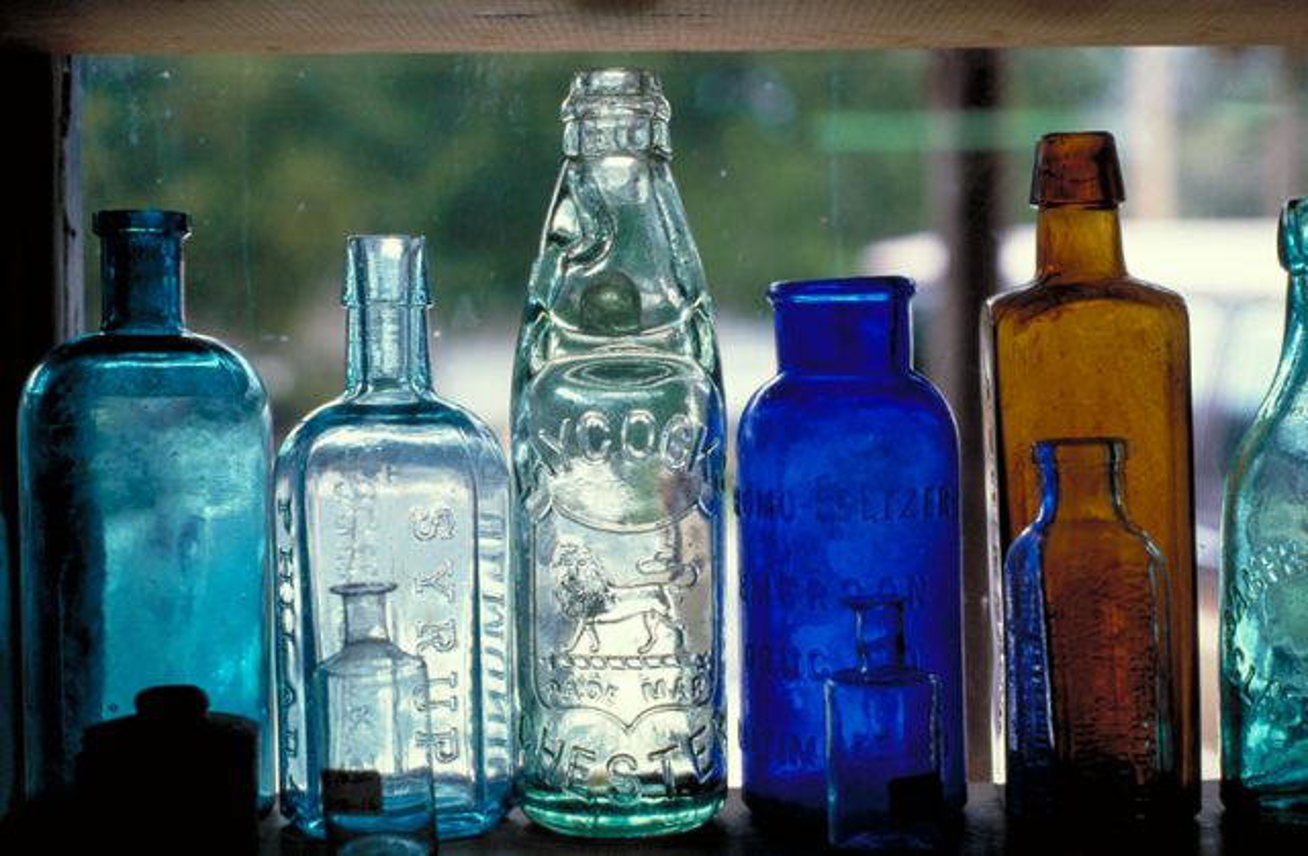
Query: I want to know how far the clear glass codd bottle at (618, 487) is from the camera. No need to be exact.
Result: The distance between the camera and the clear glass codd bottle at (618, 487) comes out to 78 cm.
Query: Camera distance of the amber glass bottle at (1098, 391)? No need to be exact.
Result: As far as I can tell, the amber glass bottle at (1098, 391) is 78 cm from the camera.
Query: Depth of point (240, 489) from the viewer? No need to be exact.
Result: The depth at point (240, 489) is 79 cm.
Query: From the viewpoint of this shot, is point (295, 7) under 30 cm away?
Result: No
Query: Any idea how far the amber glass bottle at (1098, 391) is from the clear glass codd bottle at (618, 487)? No need to be exact.
Result: A string stretched from the amber glass bottle at (1098, 391) to the clear glass codd bottle at (618, 487) would measure 15 cm.
Query: Find the depth of point (787, 685). No need to be exact.
Result: Point (787, 685) appears at a camera distance of 78 cm.
Query: So how far away from us is point (107, 376) in this picture? No need to be exact.
Result: Point (107, 376) is at a depth of 78 cm.
